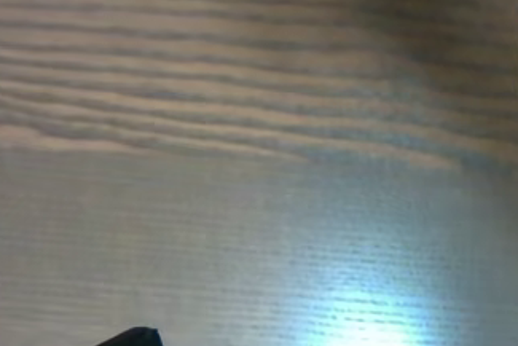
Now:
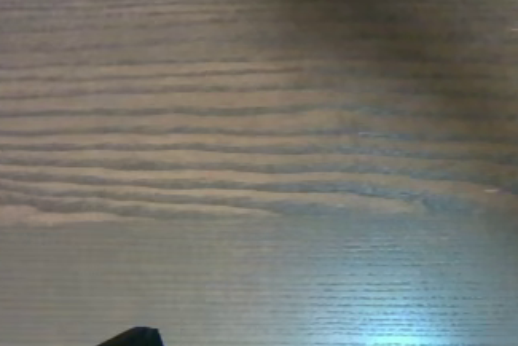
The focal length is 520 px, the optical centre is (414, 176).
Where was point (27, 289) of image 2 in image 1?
[25, 219]
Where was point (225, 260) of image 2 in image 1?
[245, 204]
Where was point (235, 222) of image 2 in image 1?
[258, 164]
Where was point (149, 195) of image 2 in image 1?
[166, 127]
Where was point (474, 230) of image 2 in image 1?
[511, 193]
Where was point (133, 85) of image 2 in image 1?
[156, 4]
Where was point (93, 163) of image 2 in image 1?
[106, 87]
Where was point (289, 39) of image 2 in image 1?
out of view
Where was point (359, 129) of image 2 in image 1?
[400, 76]
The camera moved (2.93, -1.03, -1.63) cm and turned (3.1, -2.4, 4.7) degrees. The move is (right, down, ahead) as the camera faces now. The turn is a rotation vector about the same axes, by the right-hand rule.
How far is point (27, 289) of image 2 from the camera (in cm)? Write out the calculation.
Match in image 1: (25, 219)
Lens distortion: too large to triangulate
Depth by eye ≈ 27.2 cm
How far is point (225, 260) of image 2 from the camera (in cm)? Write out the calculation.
Match in image 1: (245, 204)
Lens distortion: small
Without the rotation = (245, 204) rotated by (-3.1, 2.4, -4.7) degrees = (272, 245)
Parallax in x = 272 - 225 = 47 px
Pixels from centre = 272 - 414 = -142 px
Depth = (focal length · move right - pixels from centre · move ahead) / parallax = (520 · 2.93 - (-142) · (-1.63)) / 47 = (1523.6 - 231.46) / 47 = 1292.14 / 47 = 27.5 cm
